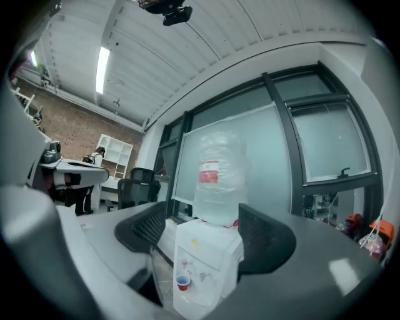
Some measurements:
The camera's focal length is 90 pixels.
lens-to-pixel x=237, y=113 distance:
130 cm
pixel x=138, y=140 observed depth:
289 cm
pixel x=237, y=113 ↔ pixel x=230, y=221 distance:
140 cm
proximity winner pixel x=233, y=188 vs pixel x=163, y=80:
Pixel x=233, y=188
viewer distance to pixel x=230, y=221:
37 cm
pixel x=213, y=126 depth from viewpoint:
143 cm
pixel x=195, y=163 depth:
145 cm
